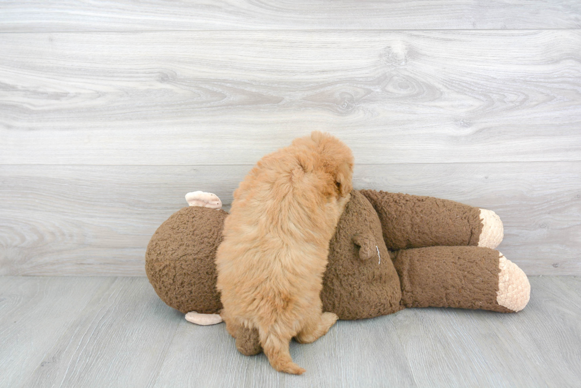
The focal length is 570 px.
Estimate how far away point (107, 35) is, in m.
0.857
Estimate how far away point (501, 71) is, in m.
0.853
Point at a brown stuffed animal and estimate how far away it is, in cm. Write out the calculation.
Position in the image: (358, 261)
Edges: (145, 261), (510, 261)
Size in the image = 510 - 145 = 365 px
Actual size ≈ 52.0 cm
Depth = focal length × actual size / size in the image = 570 × 52.0 / 365 = 81.2 cm
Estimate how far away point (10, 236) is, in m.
0.940
